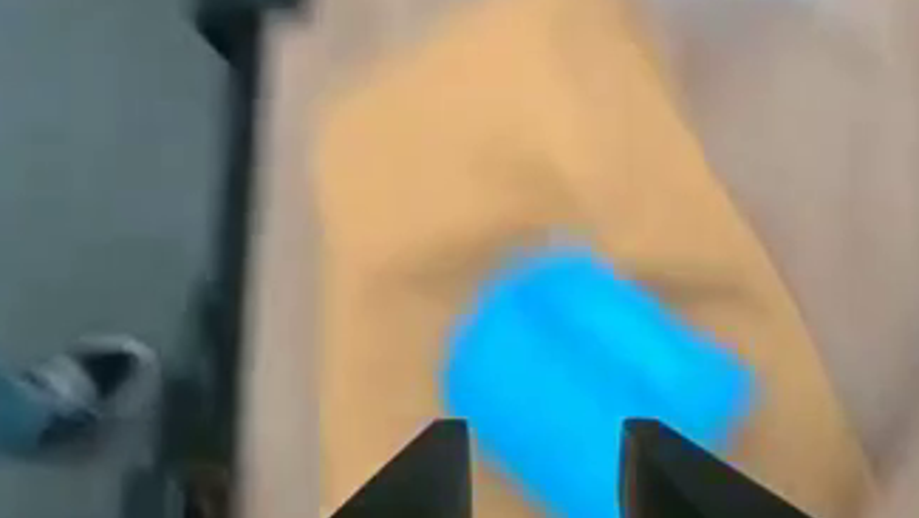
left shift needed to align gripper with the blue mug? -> Nope
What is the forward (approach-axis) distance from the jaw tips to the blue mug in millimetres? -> 168 mm
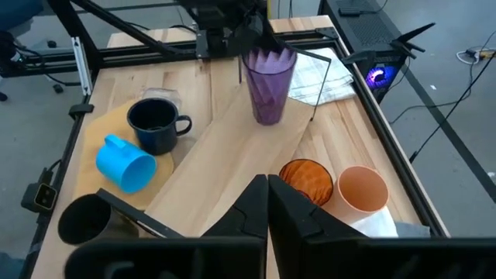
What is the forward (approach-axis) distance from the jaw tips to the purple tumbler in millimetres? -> 319 mm
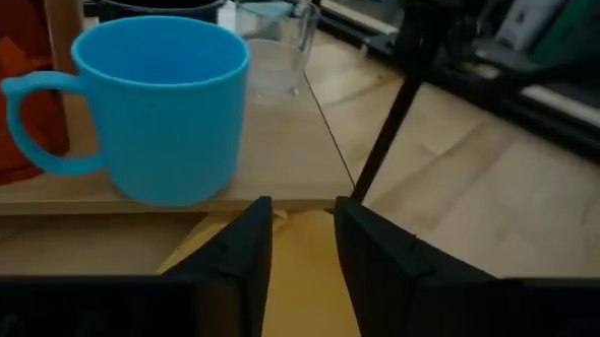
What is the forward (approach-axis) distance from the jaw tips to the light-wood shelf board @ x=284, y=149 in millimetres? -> 157 mm
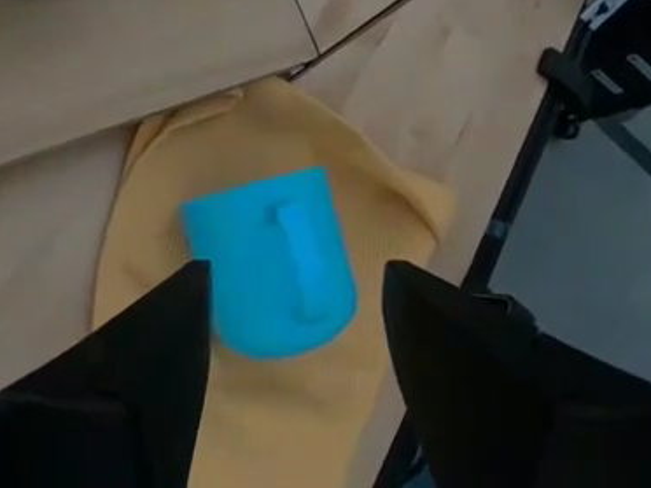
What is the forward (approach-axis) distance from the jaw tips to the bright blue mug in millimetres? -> 156 mm
